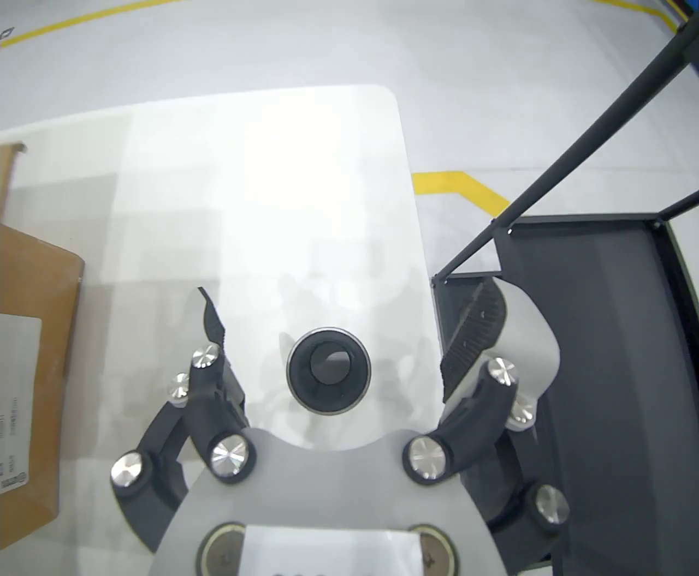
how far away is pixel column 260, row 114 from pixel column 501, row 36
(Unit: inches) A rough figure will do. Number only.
69

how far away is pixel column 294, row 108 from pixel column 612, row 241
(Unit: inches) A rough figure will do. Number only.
25

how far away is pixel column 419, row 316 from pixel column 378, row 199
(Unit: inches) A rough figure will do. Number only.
5

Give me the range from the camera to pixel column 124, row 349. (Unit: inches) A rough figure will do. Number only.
9

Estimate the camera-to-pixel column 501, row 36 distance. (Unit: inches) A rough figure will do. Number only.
49

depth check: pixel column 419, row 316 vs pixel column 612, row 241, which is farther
pixel column 612, row 241

